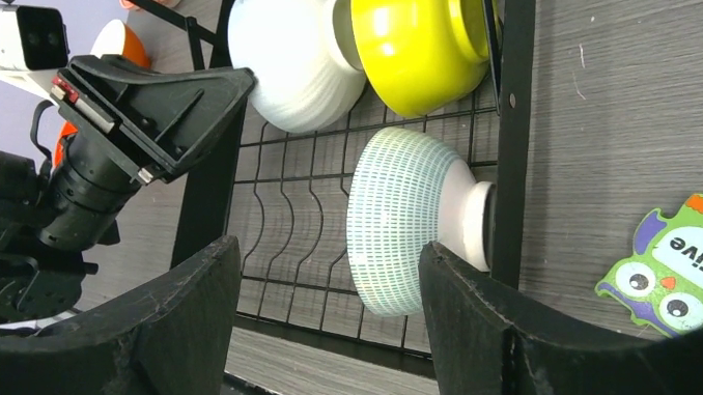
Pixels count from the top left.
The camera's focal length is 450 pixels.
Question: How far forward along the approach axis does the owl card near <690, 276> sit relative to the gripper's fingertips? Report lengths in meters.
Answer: 0.024

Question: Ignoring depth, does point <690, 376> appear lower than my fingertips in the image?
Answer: yes

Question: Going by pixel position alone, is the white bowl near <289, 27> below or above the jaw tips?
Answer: above

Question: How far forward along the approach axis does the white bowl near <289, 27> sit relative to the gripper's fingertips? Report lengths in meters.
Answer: 0.198

